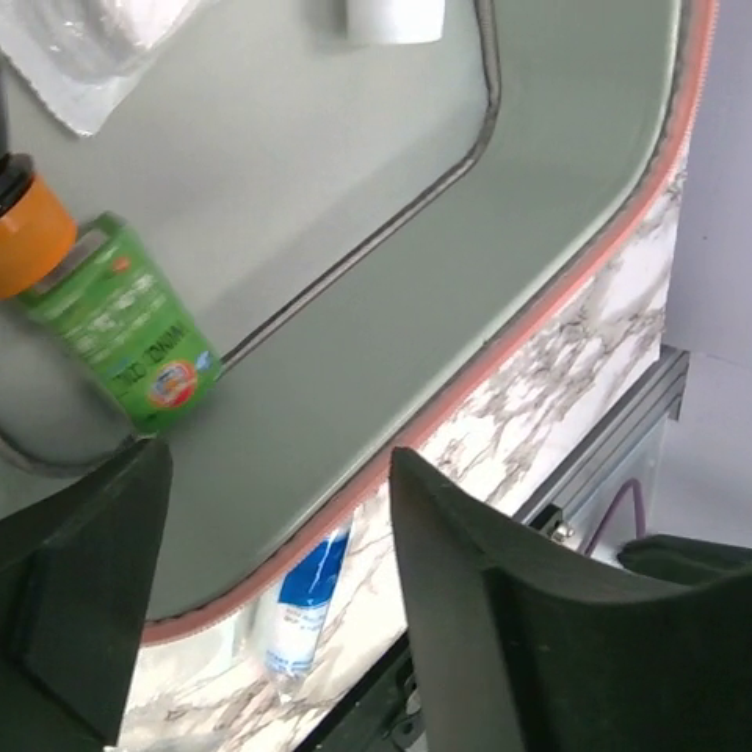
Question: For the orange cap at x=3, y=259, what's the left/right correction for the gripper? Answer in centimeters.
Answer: Left: 5.6 centimeters

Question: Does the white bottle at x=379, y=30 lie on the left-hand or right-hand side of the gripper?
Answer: Right

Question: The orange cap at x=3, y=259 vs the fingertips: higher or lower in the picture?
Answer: Higher

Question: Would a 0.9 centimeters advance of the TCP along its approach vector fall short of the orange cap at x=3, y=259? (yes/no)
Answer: Yes

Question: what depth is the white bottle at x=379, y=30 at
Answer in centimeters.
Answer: Roughly 17.9 centimeters

